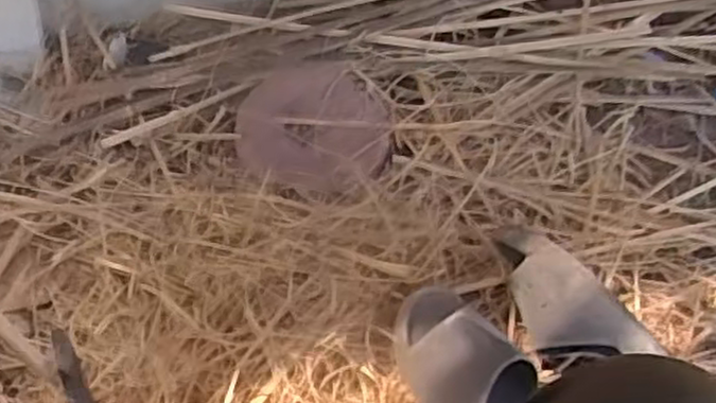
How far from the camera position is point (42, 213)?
1005 millimetres

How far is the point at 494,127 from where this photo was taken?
117.2 centimetres

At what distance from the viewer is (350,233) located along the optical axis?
0.989 meters

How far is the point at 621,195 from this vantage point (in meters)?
1.127

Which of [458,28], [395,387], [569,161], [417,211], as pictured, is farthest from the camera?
[458,28]

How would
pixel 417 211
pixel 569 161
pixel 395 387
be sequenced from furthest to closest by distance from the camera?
pixel 569 161
pixel 417 211
pixel 395 387

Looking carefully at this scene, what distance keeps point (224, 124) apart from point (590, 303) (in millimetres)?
530

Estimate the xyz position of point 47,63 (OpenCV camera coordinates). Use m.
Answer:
(-0.474, -0.211, 1.144)

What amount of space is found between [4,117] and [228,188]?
1.212 ft

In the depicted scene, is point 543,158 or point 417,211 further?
point 543,158

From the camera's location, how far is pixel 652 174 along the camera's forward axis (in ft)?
3.927

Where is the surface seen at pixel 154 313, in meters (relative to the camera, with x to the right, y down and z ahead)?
(-0.251, 0.137, 0.940)

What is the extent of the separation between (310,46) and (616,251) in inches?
20.27

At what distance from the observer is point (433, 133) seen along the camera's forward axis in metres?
1.118

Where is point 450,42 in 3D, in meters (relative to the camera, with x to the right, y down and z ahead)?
(0.137, -0.243, 1.226)

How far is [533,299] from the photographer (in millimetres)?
920

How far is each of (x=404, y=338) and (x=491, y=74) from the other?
0.491 metres

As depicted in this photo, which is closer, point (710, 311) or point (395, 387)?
point (395, 387)

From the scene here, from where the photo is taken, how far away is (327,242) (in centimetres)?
98.0

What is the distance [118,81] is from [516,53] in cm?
61.5

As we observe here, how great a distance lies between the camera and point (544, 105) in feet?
3.995

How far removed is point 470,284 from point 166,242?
1.277 feet
